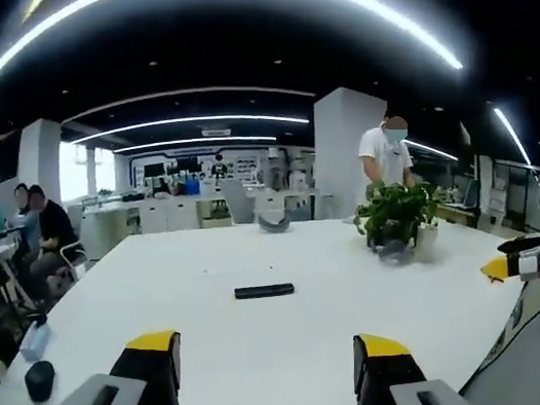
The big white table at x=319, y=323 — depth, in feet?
1.3

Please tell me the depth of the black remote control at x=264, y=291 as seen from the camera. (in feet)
1.6

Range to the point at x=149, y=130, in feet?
14.7

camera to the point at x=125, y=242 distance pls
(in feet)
3.0

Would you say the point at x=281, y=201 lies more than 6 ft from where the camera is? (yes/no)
yes

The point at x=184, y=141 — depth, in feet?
17.2

